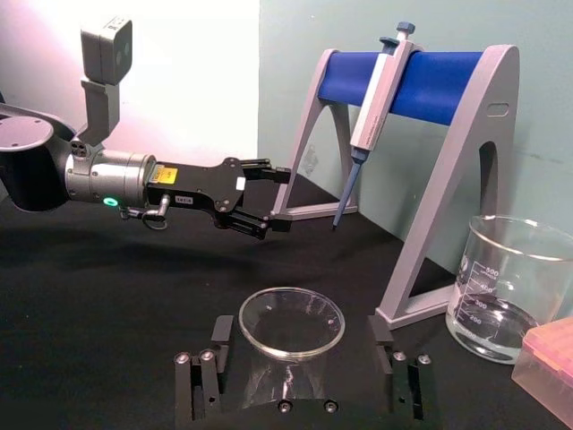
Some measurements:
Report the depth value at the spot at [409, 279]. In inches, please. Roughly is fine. I'd estimate 14 inches.
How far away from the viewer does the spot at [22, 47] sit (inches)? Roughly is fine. 33 inches from the camera.
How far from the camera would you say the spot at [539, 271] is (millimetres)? The camera is 284 millimetres from the spot at [539, 271].
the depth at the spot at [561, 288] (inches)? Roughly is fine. Its depth is about 12 inches.
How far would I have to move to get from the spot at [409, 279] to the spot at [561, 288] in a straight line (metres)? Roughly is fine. Straight line: 0.12 metres.
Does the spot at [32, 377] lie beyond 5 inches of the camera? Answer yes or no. Yes
